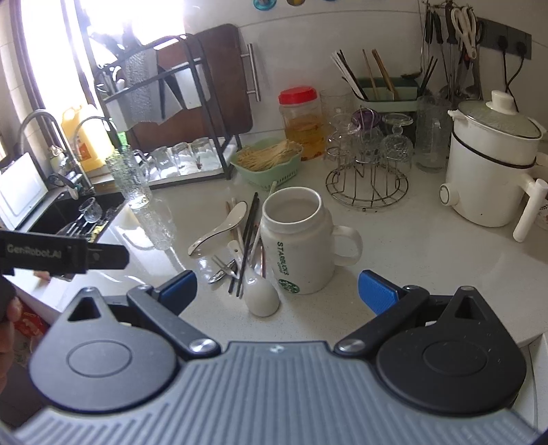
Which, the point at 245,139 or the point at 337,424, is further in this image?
the point at 245,139

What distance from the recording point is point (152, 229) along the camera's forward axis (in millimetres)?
508

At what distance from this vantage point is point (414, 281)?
11.77 inches

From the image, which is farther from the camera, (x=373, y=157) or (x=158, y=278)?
(x=373, y=157)

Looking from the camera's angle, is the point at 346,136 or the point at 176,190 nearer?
the point at 346,136

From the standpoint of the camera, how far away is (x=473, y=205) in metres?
0.324

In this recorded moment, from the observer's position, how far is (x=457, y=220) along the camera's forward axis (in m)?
0.359

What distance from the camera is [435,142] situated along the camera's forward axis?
39.6 cm

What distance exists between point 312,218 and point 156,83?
1.572 ft

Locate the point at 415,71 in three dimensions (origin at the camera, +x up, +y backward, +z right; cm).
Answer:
(36.1, -50.3, 35.5)

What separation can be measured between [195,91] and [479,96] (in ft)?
2.223

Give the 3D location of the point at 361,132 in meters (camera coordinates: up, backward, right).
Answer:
(0.148, -0.437, 0.157)

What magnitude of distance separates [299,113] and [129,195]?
476 mm

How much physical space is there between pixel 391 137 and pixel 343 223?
0.193m

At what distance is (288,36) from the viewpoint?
50.9cm

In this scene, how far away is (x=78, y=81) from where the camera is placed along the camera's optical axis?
0.715 metres

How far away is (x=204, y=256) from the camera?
0.415 m

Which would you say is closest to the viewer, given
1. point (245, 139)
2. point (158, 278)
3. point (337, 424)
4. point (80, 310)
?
point (337, 424)

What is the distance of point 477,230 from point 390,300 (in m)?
0.380

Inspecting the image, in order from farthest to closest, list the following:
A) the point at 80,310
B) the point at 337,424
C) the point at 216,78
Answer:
the point at 216,78
the point at 80,310
the point at 337,424

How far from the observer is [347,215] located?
42.9 cm

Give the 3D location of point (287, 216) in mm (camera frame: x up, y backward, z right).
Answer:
(-6, -311, 13)

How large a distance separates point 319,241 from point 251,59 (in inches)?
19.16
